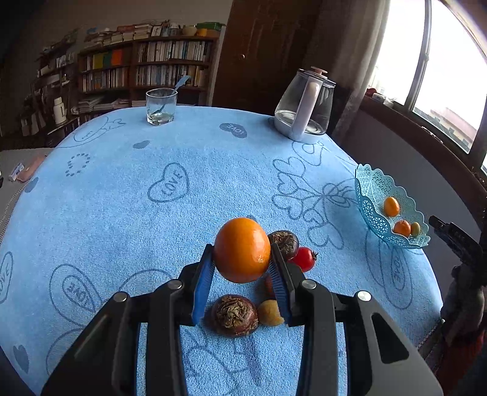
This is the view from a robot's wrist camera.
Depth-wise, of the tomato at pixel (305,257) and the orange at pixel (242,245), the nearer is the orange.
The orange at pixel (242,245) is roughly 3 cm across.
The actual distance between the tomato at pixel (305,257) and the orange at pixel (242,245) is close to 11 cm.
